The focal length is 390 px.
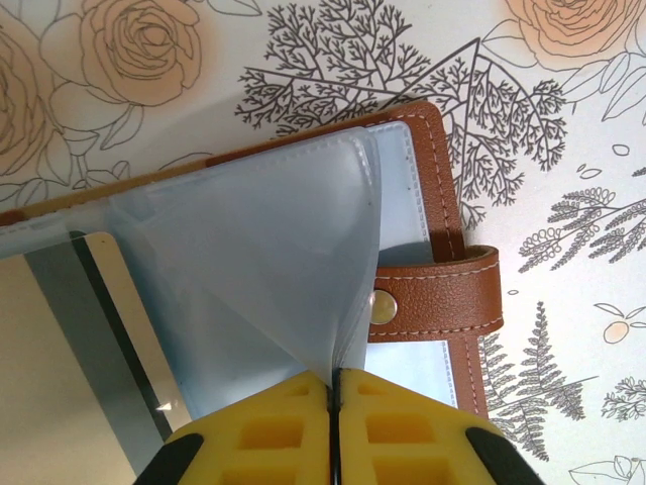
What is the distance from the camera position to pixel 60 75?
88 millimetres

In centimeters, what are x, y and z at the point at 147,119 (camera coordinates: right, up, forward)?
(-4.2, 2.9, 9.2)

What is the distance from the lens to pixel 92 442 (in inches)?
3.73

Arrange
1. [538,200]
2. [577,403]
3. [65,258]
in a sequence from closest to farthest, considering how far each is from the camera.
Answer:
[65,258] < [538,200] < [577,403]

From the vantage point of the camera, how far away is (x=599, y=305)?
12.2 cm

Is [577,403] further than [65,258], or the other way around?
[577,403]

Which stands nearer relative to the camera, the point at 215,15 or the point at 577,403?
the point at 215,15

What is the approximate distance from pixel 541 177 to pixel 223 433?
0.332 ft

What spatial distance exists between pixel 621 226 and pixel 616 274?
15mm

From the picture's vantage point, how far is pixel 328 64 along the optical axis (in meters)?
0.094

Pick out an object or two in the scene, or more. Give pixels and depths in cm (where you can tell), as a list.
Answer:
- clear bluish plastic sleeve (263, 254)
- tan card (50, 348): 8.8 cm
- reddish-brown card holder (440, 191): 10.2 cm

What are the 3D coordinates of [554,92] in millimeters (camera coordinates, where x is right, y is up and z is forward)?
(60, 40, 102)

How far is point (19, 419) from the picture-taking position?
0.089 m

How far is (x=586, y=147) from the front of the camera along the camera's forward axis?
0.352 feet

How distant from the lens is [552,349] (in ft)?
0.407

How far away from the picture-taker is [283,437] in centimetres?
7.0

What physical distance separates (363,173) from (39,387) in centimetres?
9.0

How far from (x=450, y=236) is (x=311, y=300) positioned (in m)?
0.041
